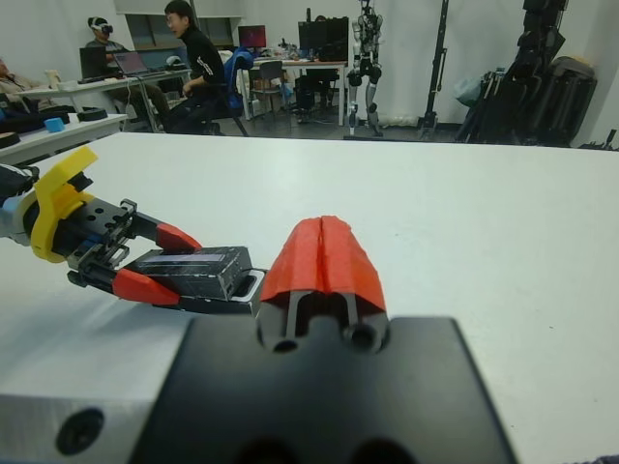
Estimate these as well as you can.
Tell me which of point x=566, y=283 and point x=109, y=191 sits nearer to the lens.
Point x=566, y=283 is in front.
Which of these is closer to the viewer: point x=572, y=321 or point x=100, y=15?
Point x=572, y=321 sits closer.
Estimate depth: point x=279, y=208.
Depth: 445 millimetres.
